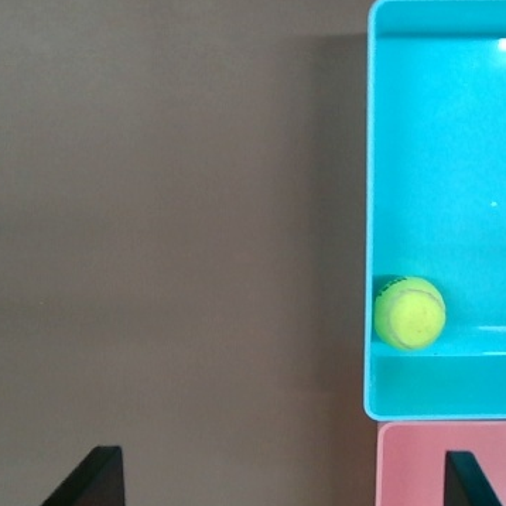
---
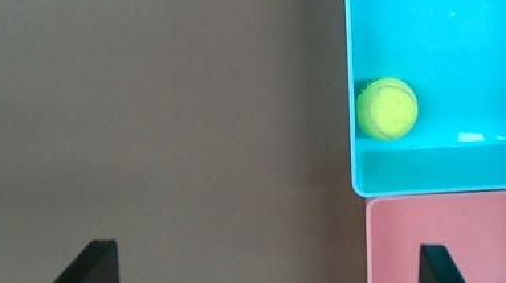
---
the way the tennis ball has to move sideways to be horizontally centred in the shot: left.
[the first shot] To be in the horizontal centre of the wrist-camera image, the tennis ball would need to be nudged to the left.
